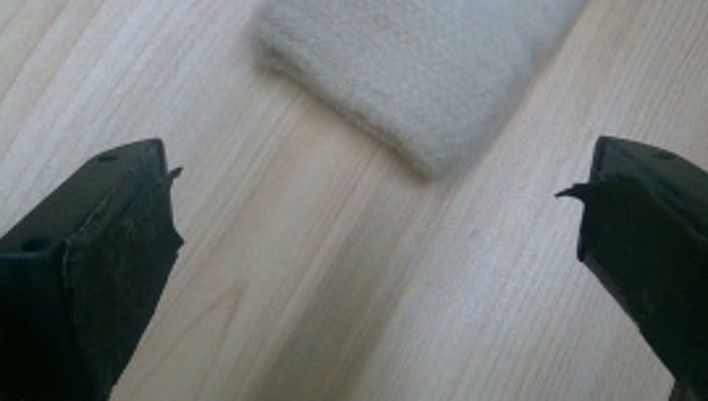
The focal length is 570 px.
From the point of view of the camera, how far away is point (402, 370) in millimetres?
159

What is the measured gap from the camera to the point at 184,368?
5.96 inches

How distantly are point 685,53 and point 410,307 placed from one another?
132 mm

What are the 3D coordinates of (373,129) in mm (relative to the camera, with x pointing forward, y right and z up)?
(165, 6, 21)

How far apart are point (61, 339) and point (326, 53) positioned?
113 millimetres

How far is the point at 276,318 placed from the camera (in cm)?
15.8

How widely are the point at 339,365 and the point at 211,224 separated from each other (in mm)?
53

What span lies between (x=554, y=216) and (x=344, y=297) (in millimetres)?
69

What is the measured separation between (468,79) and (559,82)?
0.132ft

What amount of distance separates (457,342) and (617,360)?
0.159ft

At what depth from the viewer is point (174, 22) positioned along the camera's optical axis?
0.174 m

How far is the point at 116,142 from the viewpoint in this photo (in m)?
0.163

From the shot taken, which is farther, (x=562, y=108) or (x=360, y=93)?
(x=562, y=108)

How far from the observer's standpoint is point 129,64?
0.169 metres

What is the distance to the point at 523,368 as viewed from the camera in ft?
0.538

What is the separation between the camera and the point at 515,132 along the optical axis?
0.180 meters

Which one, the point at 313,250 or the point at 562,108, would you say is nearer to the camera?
the point at 313,250

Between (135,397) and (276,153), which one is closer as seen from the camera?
(135,397)

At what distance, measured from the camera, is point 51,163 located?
15.9 centimetres

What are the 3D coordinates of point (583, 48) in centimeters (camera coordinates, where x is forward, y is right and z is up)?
(19.1, 7.7, 5.1)

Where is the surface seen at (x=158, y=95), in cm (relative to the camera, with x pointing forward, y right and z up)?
(16.8, -5.9, 3.2)
